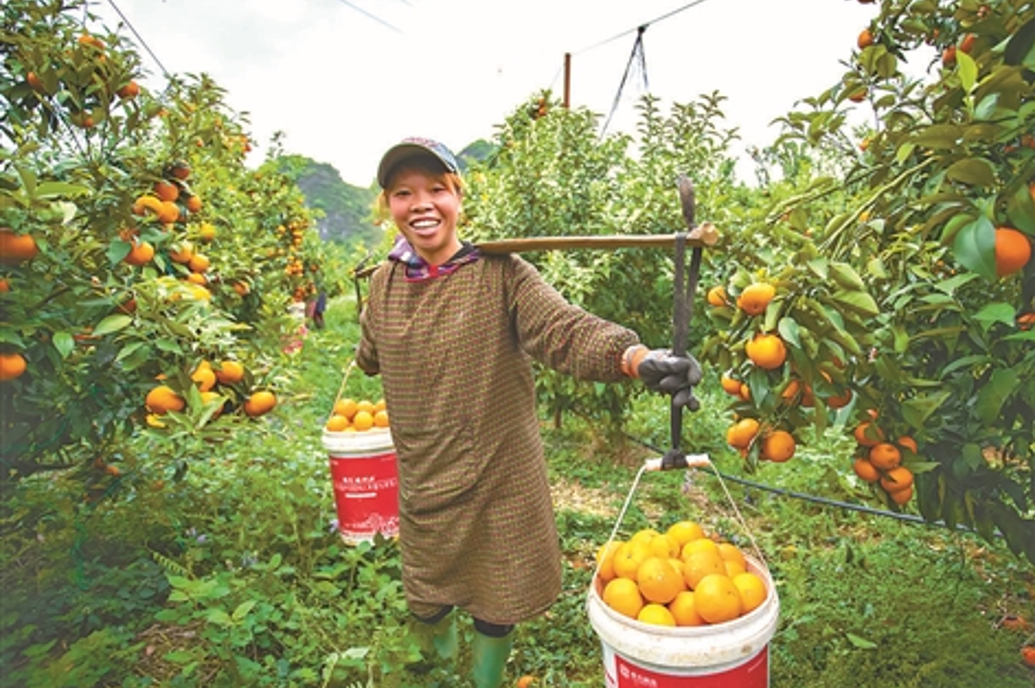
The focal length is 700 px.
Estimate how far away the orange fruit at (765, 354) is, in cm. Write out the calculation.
Endpoints: (745, 352), (786, 352)
Physical span ≈ 8.5 cm
Span in pixels = 786 - 745 = 41 px
Depth = focal length * physical span / span in pixels = 700 * 8.5 / 41 = 145.1 cm
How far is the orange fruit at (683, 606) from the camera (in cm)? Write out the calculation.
Endpoints: (682, 591), (692, 626)
Physical span ≈ 7.6 cm
Span in pixels = sqrt((692 - 682)^2 + (626 - 591)^2) = 36 px
Depth = focal length * physical span / span in pixels = 700 * 7.6 / 36 = 147.8 cm
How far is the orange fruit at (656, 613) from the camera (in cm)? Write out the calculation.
Endpoints: (637, 615), (676, 621)
Physical span ≈ 7.9 cm
Span in pixels = sqrt((676 - 637)^2 + (621 - 615)^2) = 39 px
Depth = focal length * physical span / span in pixels = 700 * 7.9 / 39 = 141.8 cm
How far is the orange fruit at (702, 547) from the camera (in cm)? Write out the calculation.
Endpoints: (681, 553), (717, 546)
Physical span ≈ 8.4 cm
Span in pixels = sqrt((717 - 681)^2 + (553 - 546)^2) = 37 px
Depth = focal length * physical span / span in pixels = 700 * 8.4 / 37 = 158.9 cm
